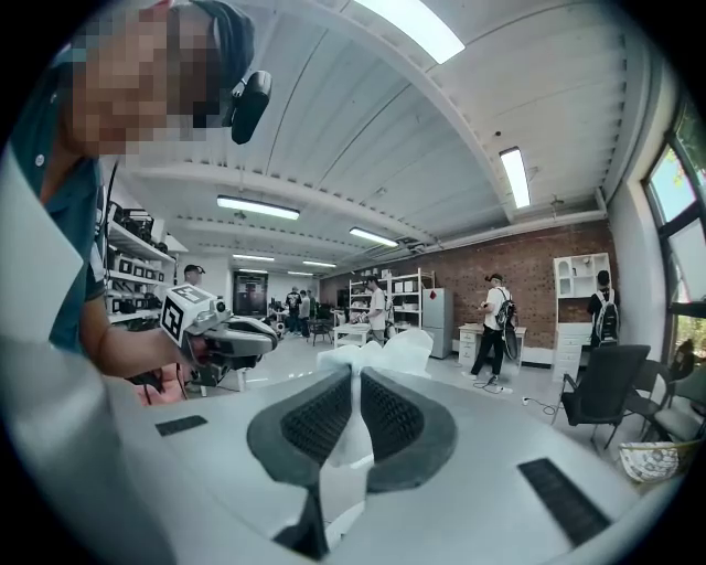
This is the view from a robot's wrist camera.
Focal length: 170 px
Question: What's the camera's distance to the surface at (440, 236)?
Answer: 12.4 feet

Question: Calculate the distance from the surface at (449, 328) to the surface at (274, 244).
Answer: 16.1 feet

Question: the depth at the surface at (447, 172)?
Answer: 5.6 feet

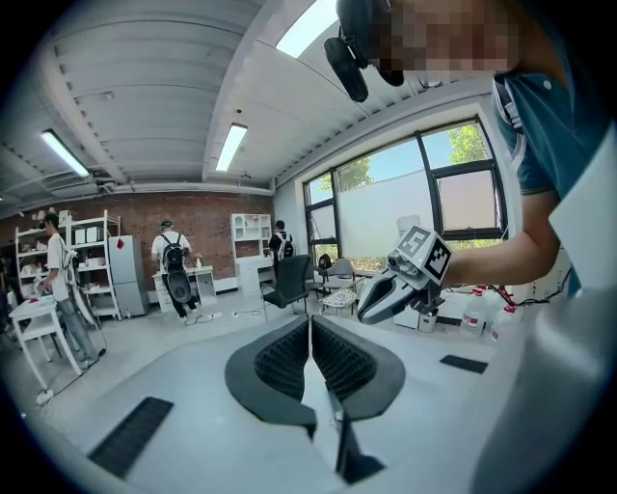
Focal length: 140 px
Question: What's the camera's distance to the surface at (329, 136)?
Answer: 6.9 feet

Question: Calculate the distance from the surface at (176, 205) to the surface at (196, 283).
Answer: 5.7 feet

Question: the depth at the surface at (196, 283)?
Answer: 8.3 feet

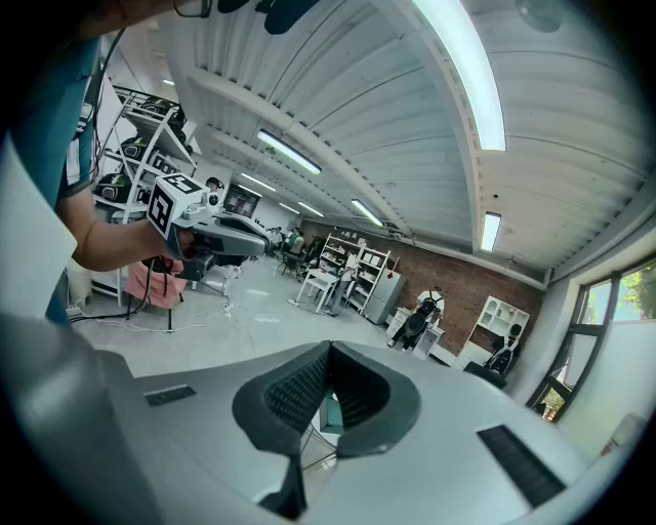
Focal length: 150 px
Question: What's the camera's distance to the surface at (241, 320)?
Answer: 6.0 feet

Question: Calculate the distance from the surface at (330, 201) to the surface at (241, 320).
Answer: 12.9 feet

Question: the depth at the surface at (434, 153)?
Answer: 4.3 feet

